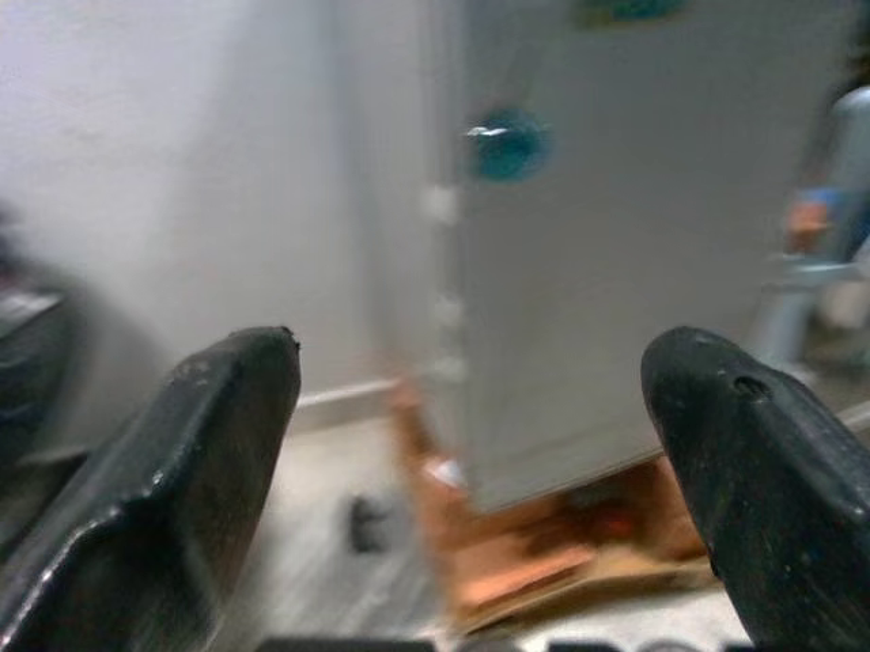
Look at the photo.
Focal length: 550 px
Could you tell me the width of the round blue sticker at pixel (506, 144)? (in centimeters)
6.8 cm
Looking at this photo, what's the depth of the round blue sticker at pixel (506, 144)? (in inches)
18.5 in
